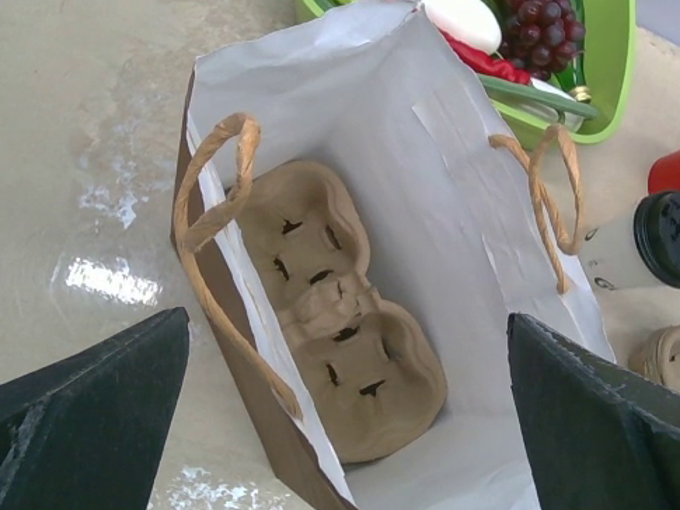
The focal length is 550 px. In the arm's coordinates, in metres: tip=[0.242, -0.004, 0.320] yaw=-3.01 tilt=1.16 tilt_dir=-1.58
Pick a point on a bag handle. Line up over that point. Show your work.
Bag handle: at (191, 237)
Going straight down, the gripper lands at: (236, 370)
Gap right in the picture: about -0.042 m
Gap up in the picture: about 0.019 m
Picture right, in the arm's axes = (cos(yaw), sin(yaw)) = (cos(-3.01), sin(-3.01)) = (-0.991, -0.131)
Picture up, in the arm's axes = (-sin(yaw), cos(yaw)) = (0.131, -0.991)
Move = gap right * picture right + gap up * picture up = -0.042 * (-0.991, -0.131) + 0.019 * (0.131, -0.991) = (0.044, -0.013) m
New position = tip + move = (0.242, -0.004) + (0.044, -0.013) = (0.286, -0.017) m
Distance to move = sqrt(0.044^2 + (-0.013)^2) = 0.046 m
Lined up already (within 0.02 m)? 0.046 >= 0.02, so no
